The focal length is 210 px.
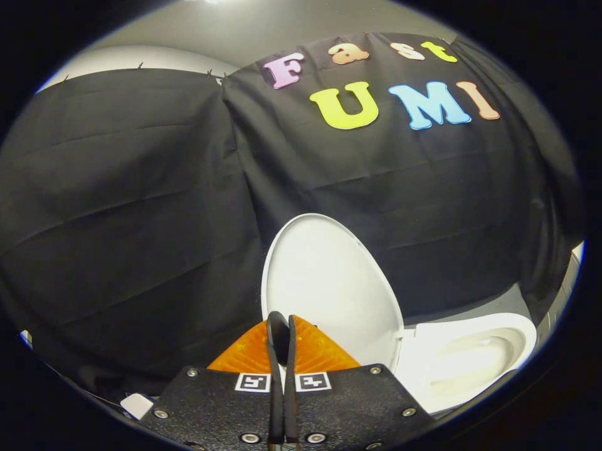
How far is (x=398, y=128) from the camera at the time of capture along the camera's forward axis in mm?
760

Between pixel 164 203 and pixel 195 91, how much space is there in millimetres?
779

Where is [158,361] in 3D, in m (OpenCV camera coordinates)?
(-0.564, 0.634, 0.493)

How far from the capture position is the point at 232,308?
836 millimetres

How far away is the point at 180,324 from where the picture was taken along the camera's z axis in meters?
0.632

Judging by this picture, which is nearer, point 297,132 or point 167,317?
point 167,317

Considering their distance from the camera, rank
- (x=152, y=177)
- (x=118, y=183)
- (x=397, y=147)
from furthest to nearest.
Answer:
(x=397, y=147)
(x=152, y=177)
(x=118, y=183)

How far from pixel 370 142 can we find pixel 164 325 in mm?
1237

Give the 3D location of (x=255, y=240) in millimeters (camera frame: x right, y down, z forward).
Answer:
(-225, 83, 1000)

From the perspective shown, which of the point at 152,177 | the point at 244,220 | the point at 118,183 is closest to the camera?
the point at 118,183

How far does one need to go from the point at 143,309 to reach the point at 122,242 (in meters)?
0.298

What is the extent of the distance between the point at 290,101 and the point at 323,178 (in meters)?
0.501

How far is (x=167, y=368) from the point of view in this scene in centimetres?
51.2

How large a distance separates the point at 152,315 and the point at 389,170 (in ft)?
3.911

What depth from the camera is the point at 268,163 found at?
977 millimetres

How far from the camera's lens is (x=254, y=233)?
3.275ft

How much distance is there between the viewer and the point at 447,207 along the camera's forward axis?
0.775m

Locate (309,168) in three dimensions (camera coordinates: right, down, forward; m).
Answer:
(0.043, -0.308, 0.929)

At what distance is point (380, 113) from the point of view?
76.4 centimetres

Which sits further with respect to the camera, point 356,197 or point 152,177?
point 356,197

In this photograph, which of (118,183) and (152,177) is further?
(152,177)

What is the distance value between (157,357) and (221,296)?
17.81 inches

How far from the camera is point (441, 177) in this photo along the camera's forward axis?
0.752 m
